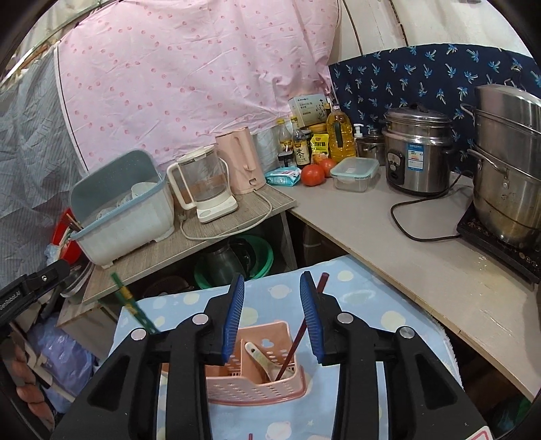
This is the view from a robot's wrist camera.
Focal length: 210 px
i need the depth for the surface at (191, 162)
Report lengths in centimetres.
The camera is 61.6 centimetres from the surface at (191, 162).
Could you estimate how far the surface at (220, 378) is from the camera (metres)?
That's 0.173 metres.
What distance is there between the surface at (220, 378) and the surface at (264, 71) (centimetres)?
The distance is about 110.6 centimetres.
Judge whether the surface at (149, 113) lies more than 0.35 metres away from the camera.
yes
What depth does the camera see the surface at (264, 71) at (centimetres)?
80.5 centimetres or so.
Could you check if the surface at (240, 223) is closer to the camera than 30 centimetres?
no
